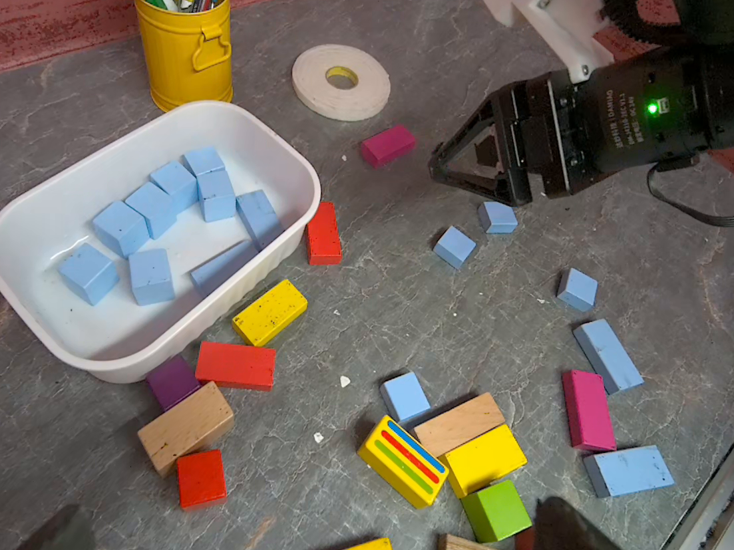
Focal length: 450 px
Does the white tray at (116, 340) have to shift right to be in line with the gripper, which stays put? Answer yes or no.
Yes
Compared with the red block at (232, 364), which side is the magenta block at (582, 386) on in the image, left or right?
Right
